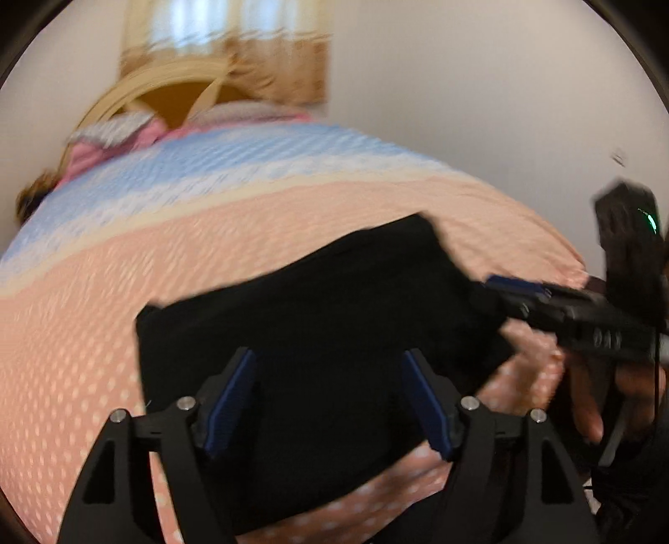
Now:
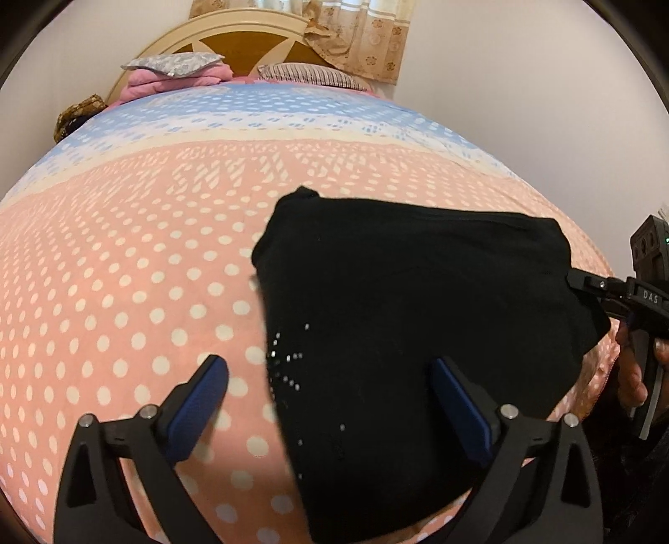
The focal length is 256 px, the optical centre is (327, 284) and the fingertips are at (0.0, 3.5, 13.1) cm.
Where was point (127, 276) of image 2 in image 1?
[83, 374]
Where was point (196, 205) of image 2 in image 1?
[120, 306]
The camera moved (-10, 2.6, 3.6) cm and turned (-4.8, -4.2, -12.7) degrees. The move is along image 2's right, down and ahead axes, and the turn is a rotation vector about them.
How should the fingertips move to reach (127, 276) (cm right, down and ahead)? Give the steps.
Match in image 1: (83, 374)
Lens distortion: too large to triangulate
Estimated depth ≈ 13.6 cm
Right of the camera ≈ -13.7 cm
Down from the camera ≈ -0.6 cm
From the fingertips = (right, down, depth) - fingertips = (-13.7, -0.6, 13.6) - (0.0, 3.5, 13.1) = (-13.7, -4.1, 0.5) cm
Between the fingers? no
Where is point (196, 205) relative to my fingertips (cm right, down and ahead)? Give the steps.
Match in image 1: (120, 306)
Lens distortion: too large to triangulate
Estimated depth ≈ 19.8 cm
Right of the camera ≈ -11.6 cm
Down from the camera ≈ -7.0 cm
From the fingertips = (right, down, depth) - fingertips = (-11.6, -7.0, 19.8) - (0.0, 3.5, 13.1) = (-11.6, -10.5, 6.7) cm
Between the fingers? no
